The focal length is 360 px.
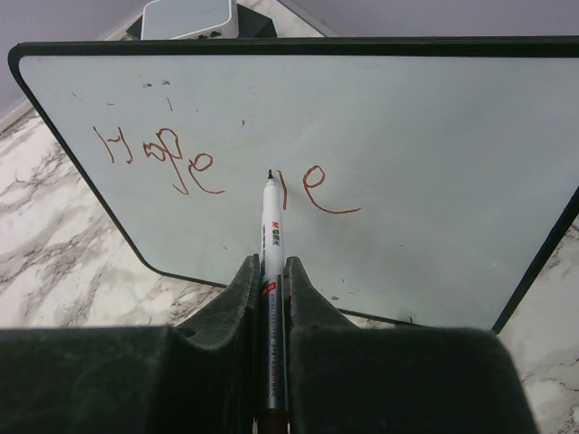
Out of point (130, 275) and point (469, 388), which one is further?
point (130, 275)

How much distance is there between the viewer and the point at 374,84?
142 mm

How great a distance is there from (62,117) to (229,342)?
0.212 metres

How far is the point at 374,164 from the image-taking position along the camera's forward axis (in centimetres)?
17.0

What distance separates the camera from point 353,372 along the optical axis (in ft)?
0.104

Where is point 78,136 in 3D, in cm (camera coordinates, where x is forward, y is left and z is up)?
(22.1, 13.5, 5.2)

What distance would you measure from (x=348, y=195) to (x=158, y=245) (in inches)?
7.06

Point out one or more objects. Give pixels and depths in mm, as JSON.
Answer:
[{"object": "white marker", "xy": [270, 226], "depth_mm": 156}]

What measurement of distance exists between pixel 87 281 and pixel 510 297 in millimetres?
384

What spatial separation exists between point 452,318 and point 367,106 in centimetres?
17.0

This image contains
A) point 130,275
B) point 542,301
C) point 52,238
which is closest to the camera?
point 542,301

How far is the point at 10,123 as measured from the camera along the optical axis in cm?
50.0

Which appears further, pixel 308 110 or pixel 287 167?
pixel 287 167

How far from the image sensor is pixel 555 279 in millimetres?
279

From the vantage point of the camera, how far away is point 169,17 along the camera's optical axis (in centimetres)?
38.0

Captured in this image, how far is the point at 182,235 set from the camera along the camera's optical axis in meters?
0.272

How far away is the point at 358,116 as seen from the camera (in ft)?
0.505

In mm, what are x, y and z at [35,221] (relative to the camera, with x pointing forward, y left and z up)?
(417, 305, -2)
